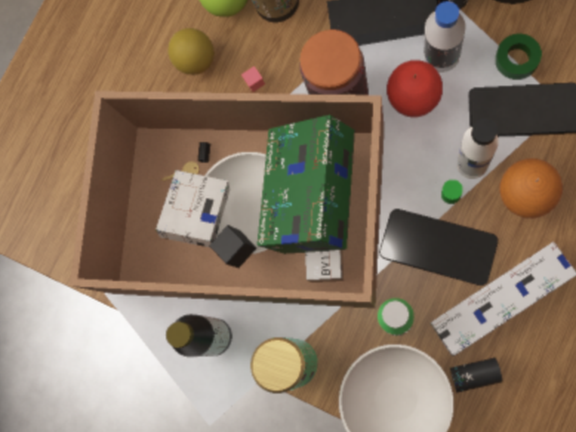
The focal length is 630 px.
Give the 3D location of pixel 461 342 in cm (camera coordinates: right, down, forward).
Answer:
(22.2, 16.2, 79.5)

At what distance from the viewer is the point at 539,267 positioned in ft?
2.614

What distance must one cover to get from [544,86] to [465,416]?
1.535 feet

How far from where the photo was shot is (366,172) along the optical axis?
0.900 metres

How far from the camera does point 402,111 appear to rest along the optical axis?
870 millimetres

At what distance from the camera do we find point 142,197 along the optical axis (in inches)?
37.52

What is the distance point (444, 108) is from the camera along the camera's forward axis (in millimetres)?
901

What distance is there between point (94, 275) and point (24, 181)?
23.8 centimetres

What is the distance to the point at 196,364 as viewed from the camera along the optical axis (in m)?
0.890

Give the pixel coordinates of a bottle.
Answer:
(396, 317)

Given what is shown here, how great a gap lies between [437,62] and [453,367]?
1.382 ft

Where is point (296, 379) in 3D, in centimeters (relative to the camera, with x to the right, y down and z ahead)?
(1.1, 19.2, 74.1)

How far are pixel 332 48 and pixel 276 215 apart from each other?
22.3 cm

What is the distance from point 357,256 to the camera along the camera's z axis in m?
0.877

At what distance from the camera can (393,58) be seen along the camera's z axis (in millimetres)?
931
